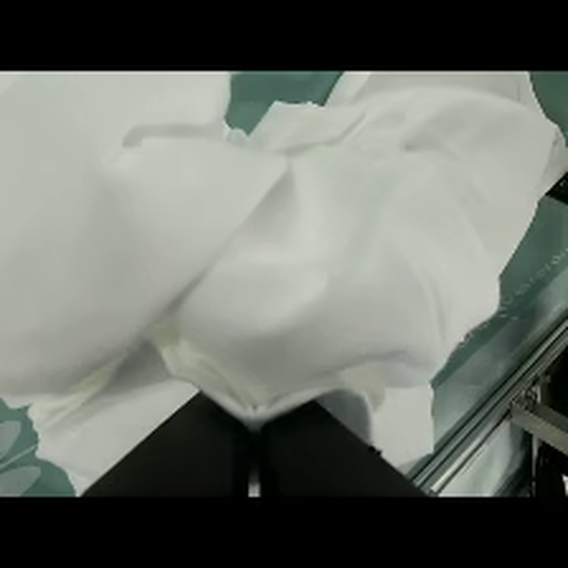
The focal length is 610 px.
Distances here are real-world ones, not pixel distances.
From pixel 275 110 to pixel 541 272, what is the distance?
14.03 inches

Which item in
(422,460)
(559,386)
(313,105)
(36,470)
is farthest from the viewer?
(559,386)

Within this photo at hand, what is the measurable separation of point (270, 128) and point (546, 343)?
39.8 centimetres

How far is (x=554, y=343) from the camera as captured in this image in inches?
22.28

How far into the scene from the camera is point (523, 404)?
1.686 feet

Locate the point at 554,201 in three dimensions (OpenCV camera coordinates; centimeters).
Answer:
(25.0, -8.0, 52.7)

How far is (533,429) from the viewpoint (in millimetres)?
510

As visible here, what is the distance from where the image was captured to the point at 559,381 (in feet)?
1.809

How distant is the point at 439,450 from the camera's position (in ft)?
1.468

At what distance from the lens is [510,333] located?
1.670 feet

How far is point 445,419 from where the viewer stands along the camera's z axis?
44.6 cm

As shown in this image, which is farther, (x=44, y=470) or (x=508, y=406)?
(x=508, y=406)

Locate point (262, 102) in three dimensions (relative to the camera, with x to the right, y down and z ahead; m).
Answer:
(-0.001, -0.086, 0.274)

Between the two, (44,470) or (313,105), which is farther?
(313,105)

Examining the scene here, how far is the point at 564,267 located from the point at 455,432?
0.218m

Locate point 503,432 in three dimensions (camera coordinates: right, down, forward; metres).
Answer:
(0.202, 0.118, 0.516)

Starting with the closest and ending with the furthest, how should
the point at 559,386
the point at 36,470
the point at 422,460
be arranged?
the point at 36,470 → the point at 422,460 → the point at 559,386

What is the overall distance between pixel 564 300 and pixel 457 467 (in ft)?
0.760

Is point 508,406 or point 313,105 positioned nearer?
point 313,105

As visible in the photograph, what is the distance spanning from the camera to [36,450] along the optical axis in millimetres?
225

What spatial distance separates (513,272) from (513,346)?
6.6 centimetres

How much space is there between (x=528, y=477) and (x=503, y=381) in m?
0.135

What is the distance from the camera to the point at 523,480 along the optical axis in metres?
0.574
